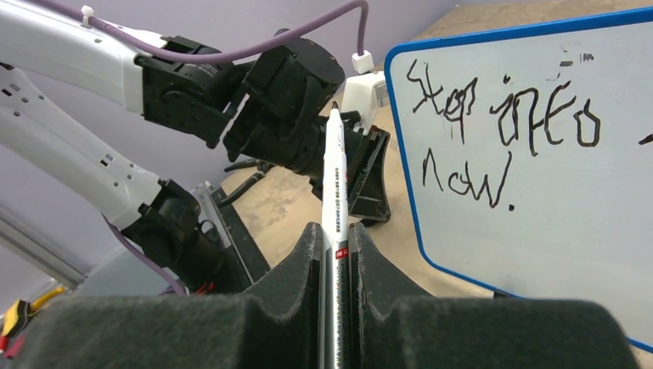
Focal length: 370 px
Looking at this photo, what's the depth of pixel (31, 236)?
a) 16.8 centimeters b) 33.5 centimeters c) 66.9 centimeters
c
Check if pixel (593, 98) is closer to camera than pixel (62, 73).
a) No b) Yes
b
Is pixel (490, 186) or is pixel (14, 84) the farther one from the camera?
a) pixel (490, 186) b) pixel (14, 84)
b
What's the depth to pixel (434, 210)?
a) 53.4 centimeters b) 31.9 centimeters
b
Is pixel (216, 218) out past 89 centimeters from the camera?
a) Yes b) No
b
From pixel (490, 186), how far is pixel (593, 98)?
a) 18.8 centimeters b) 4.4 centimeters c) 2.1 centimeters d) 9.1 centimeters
d
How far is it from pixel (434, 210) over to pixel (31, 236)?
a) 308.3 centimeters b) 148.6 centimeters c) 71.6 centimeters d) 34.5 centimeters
c
